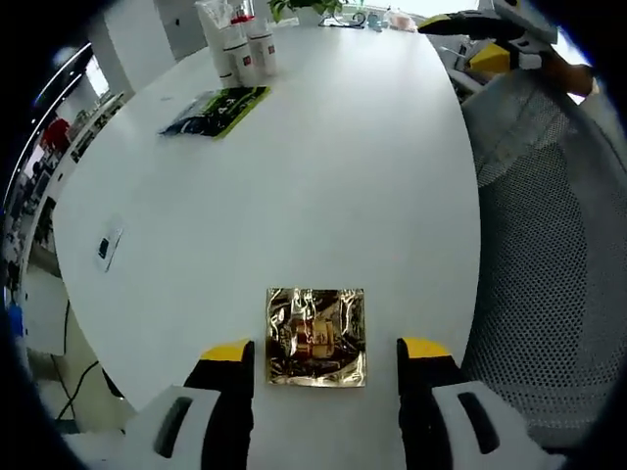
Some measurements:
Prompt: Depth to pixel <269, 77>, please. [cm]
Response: 24.6 centimetres

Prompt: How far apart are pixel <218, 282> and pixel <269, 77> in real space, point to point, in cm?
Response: 32.5 centimetres

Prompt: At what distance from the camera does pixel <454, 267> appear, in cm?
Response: 13.4 centimetres

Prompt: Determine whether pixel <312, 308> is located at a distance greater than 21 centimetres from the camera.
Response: No

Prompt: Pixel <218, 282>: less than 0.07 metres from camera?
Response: No

